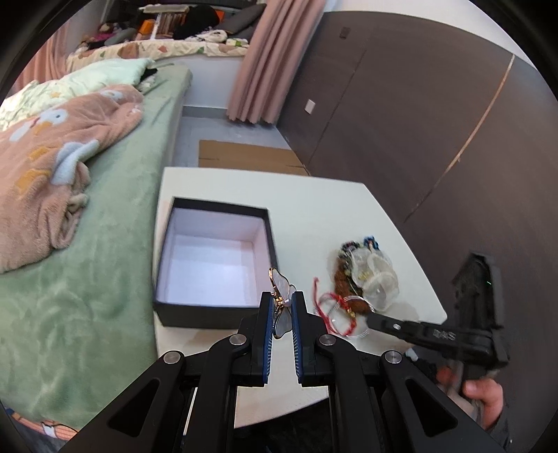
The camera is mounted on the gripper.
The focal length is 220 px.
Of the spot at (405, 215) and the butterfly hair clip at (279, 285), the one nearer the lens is the butterfly hair clip at (279, 285).
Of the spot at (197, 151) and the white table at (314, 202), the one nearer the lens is the white table at (314, 202).
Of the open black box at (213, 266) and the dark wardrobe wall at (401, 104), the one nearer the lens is the open black box.
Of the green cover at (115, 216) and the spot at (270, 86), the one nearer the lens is the green cover at (115, 216).
